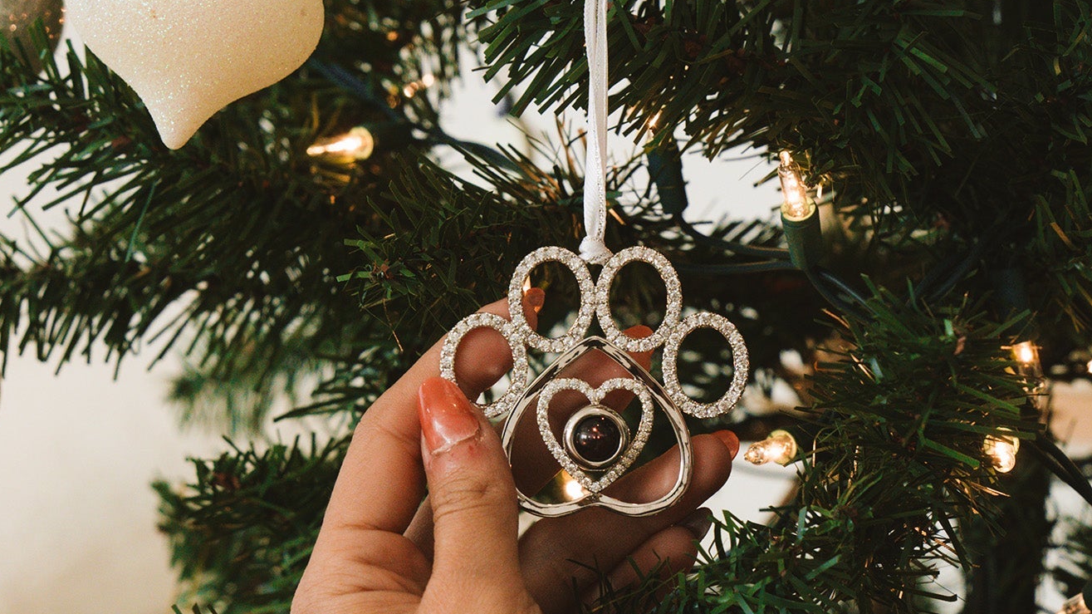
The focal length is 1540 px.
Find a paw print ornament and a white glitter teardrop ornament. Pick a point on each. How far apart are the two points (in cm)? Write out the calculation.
Paw print ornament: pixel (597, 420), depth: about 38.4 cm
White glitter teardrop ornament: pixel (193, 5), depth: about 34.6 cm
Gap in the image plane: about 13.2 cm
Depth gap = 38.4 - 34.6 = 3.8 cm
Total distance = sqrt(gap in the image plane^2 + depth gap^2) = sqrt(13.2^2 + 3.8^2) = 13.7 cm
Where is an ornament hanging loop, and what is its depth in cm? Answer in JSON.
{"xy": [600, 14], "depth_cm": 35.6}
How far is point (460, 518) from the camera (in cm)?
34.9
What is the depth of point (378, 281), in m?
0.371
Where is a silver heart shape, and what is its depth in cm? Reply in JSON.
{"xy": [602, 496], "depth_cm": 39.0}
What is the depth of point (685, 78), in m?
0.369
